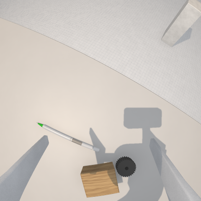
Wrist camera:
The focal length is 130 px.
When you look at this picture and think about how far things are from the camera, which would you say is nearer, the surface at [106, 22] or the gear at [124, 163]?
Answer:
The gear at [124, 163]
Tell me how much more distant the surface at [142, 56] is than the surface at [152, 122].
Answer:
Approximately 99.1 centimetres
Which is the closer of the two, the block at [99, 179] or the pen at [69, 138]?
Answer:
The block
